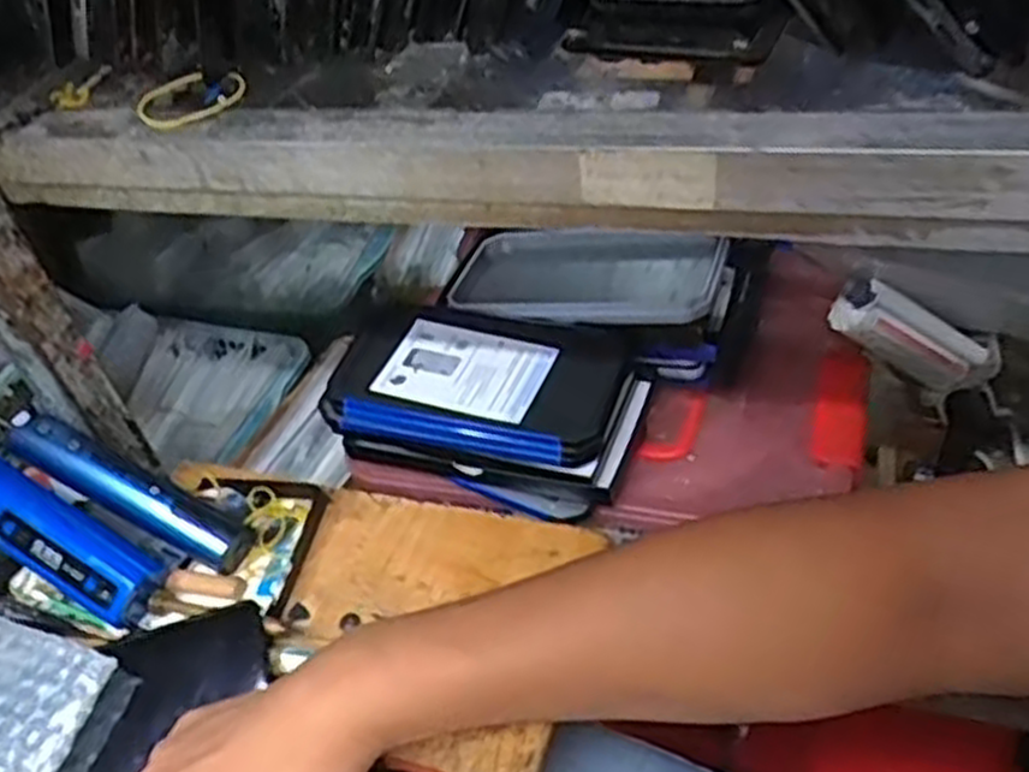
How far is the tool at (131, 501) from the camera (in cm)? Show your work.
Edge pixels: (11, 418), (246, 556)
Physical size across the line of sight ≈ 15.5 cm
Apparent size = sqrt((246 - 11)^2 + (556 - 418)^2) = 273 px
Focal length ≈ 940 px
Distance = focal length * physical size / apparent size = 940 * 15.5 / 273 = 53.4 cm
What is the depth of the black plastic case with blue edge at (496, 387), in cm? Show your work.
Edge pixels: (338, 364), (618, 407)
Physical size across the line of sight ≈ 17.6 cm
Apparent size = sqrt((618 - 338)^2 + (407 - 364)^2) = 283 px
Distance = focal length * physical size / apparent size = 940 * 17.6 / 283 = 58.5 cm
